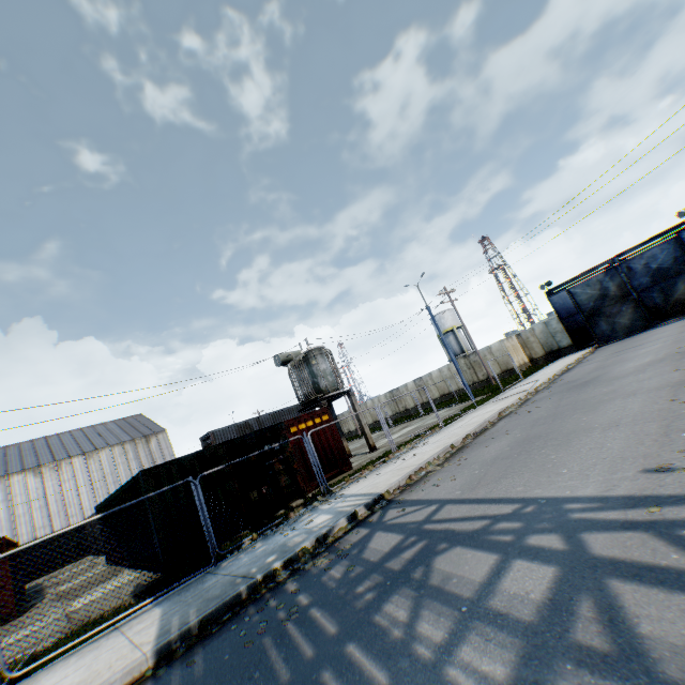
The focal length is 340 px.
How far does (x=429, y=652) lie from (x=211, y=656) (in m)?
3.29

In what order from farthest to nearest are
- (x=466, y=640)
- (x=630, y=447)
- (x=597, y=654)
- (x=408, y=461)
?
(x=408, y=461) → (x=630, y=447) → (x=466, y=640) → (x=597, y=654)

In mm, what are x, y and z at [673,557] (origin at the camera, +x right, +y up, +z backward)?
(2905, -1882, -3004)

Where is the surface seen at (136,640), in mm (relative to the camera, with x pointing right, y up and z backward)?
(-3421, -4950, -5688)

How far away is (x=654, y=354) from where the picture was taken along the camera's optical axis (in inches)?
538

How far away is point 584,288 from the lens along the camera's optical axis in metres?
29.9

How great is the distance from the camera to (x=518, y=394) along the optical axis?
17.4 meters

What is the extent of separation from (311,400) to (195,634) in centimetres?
1394

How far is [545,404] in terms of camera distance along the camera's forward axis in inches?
507

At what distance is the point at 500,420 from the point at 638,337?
55.3 feet

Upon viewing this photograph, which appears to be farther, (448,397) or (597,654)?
(448,397)

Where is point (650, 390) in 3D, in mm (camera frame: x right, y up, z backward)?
(7840, -1214, -8727)

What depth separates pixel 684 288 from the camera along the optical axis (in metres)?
25.6

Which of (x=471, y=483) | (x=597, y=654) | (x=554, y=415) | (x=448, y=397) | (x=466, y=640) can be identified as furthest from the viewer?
(x=448, y=397)

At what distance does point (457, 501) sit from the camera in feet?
21.5

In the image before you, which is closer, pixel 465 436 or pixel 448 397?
pixel 465 436

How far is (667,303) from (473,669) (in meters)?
34.1

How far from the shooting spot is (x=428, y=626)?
11.2ft

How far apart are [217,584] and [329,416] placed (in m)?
9.14

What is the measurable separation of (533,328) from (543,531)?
33.1 m

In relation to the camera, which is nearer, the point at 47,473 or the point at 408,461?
the point at 408,461

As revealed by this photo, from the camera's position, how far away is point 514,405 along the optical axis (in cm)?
1539

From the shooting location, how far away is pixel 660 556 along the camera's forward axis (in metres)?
3.08
